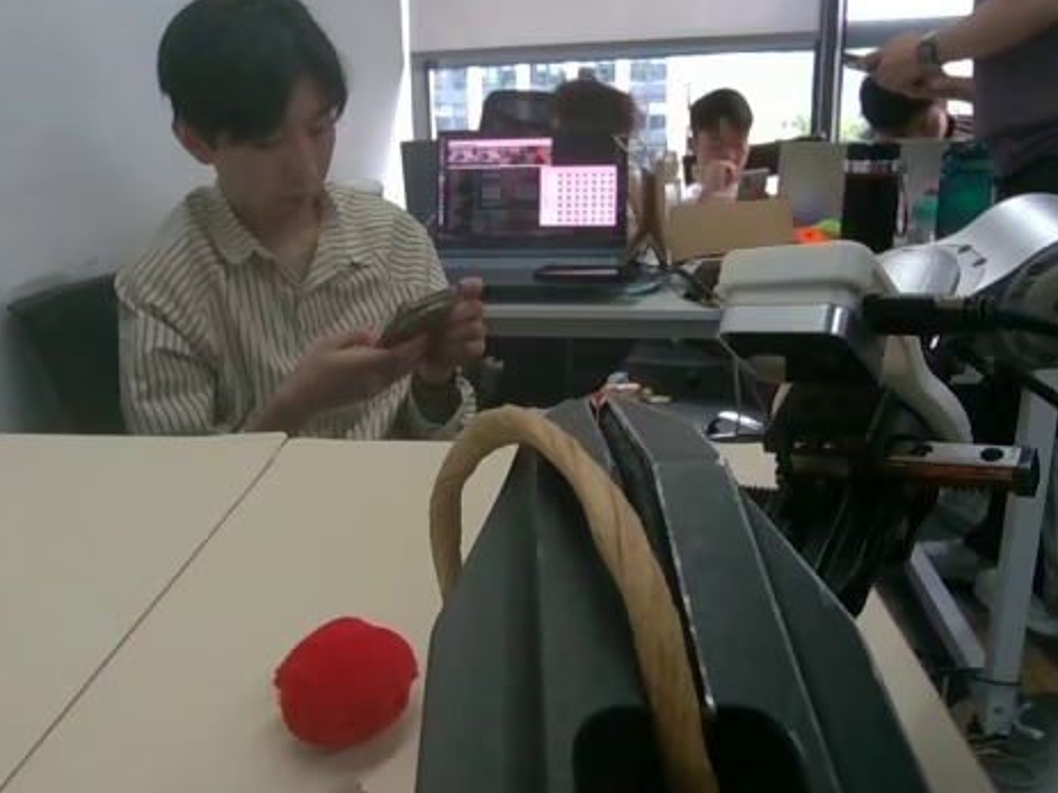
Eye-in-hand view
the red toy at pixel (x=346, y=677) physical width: 0.065 meters
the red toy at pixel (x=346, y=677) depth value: 0.413 meters
